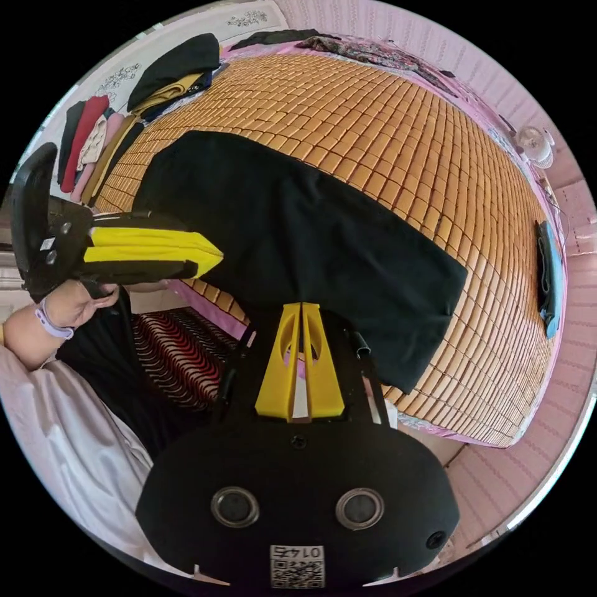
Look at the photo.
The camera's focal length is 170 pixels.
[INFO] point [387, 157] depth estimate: 190 mm
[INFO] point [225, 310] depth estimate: 210 mm
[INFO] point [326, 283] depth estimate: 191 mm
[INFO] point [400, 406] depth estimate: 192 mm
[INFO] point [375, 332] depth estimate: 187 mm
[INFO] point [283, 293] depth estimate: 195 mm
